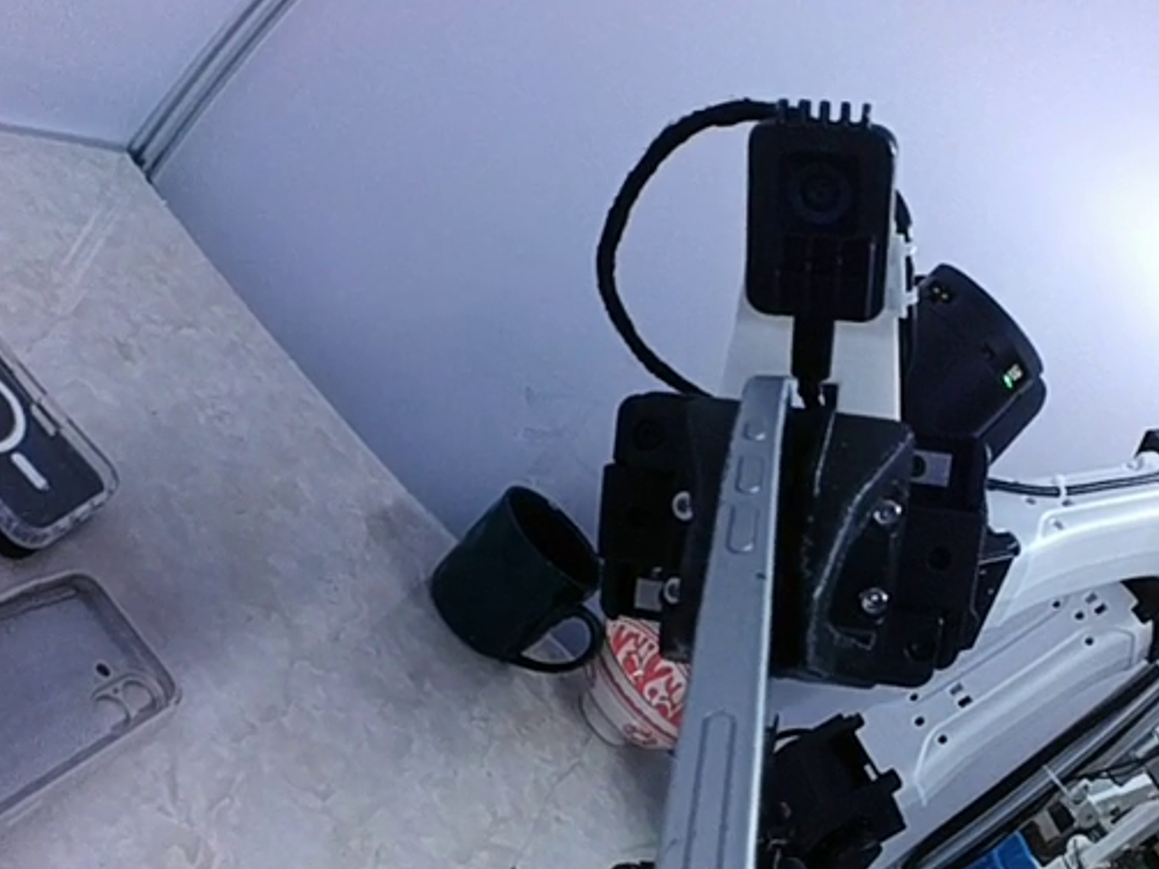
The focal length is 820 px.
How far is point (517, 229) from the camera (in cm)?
62.5
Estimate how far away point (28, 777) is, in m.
0.202
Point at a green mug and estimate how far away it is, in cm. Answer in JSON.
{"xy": [519, 575], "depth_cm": 49.4}
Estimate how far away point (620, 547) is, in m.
0.213
